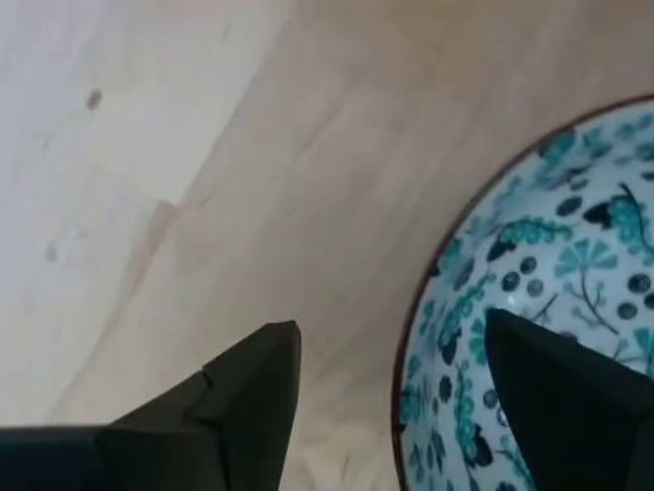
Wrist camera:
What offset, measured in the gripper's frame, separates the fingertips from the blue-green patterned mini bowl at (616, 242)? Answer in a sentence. Using the gripper's own axes, the move from the fingertips to the blue-green patterned mini bowl is 6.5 cm right, 1.5 cm up and 2.1 cm forward.
